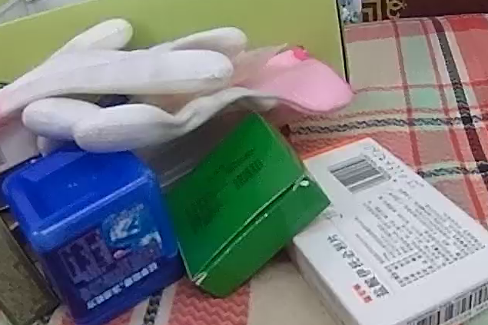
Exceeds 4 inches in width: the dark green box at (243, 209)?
No
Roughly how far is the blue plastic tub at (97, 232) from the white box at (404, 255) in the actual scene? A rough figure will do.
4 inches
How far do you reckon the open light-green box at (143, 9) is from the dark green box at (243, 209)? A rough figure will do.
6 inches
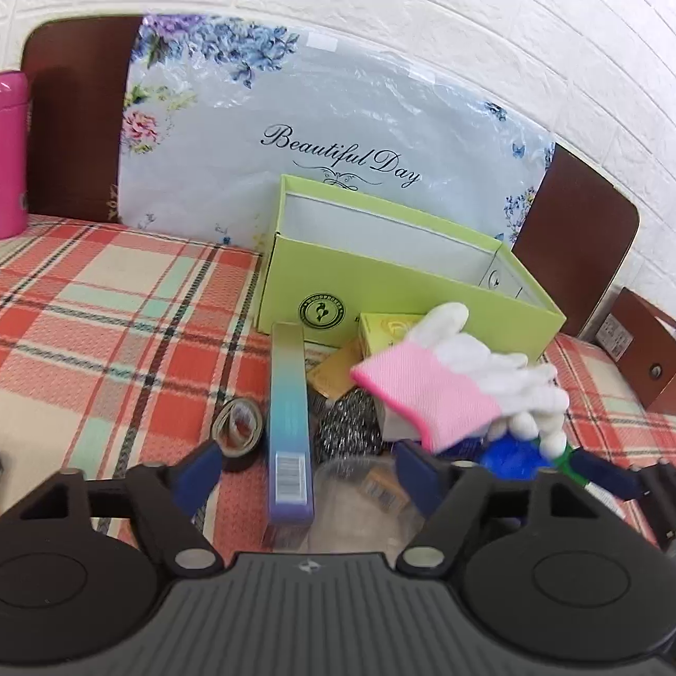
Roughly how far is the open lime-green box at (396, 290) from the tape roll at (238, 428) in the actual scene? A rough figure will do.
6 inches
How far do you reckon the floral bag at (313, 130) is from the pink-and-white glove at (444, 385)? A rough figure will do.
11 inches
